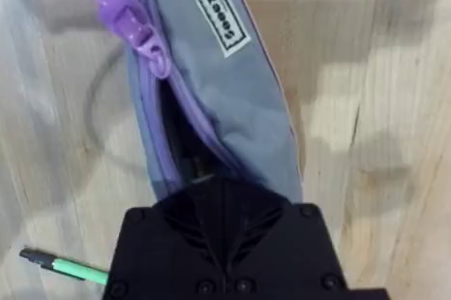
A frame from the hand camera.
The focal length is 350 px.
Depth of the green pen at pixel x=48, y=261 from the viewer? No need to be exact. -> 331 millimetres
